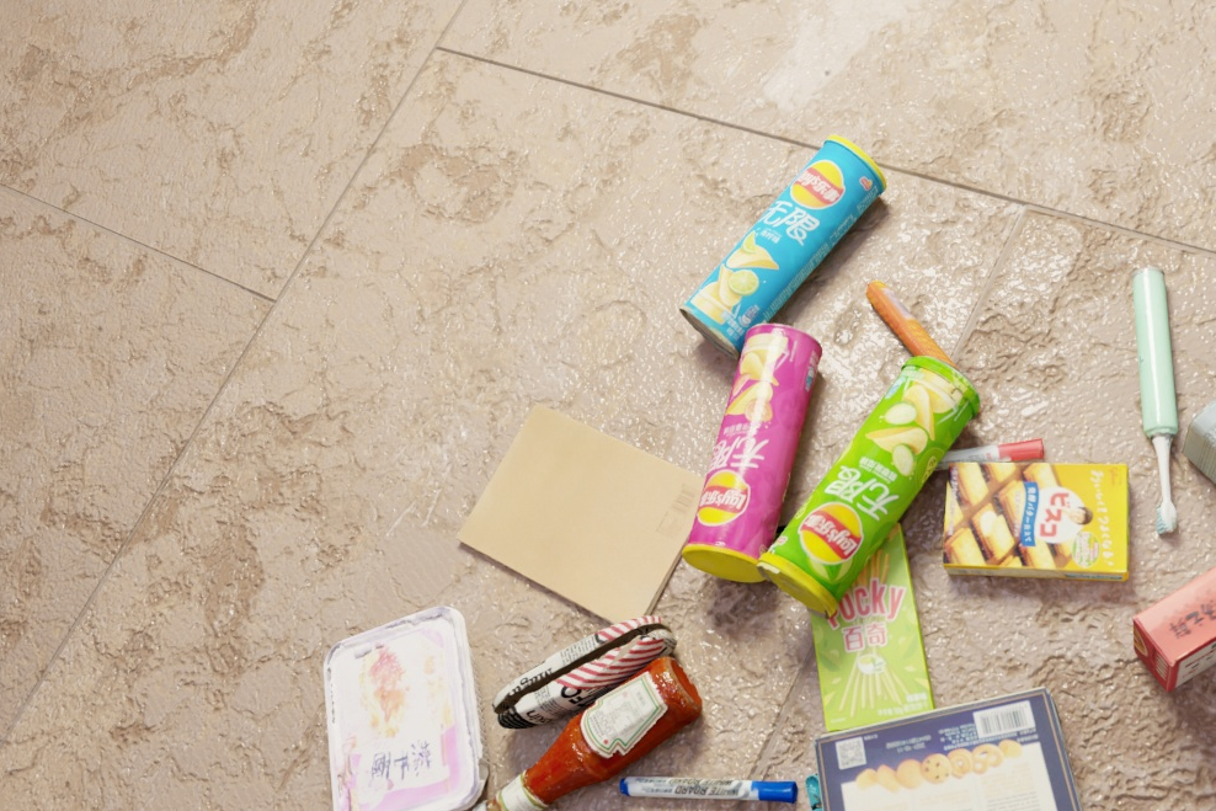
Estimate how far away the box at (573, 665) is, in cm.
93.1
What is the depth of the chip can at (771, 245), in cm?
101.9
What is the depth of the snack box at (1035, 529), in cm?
88.4
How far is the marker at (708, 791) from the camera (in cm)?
89.3
